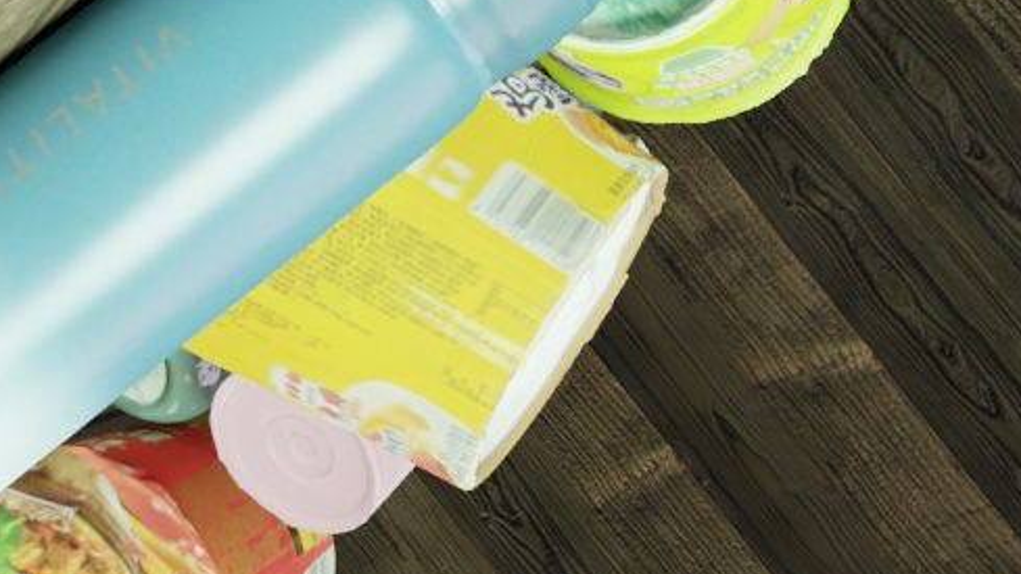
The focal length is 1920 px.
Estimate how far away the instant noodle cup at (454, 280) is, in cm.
55.4
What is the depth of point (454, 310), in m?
0.647
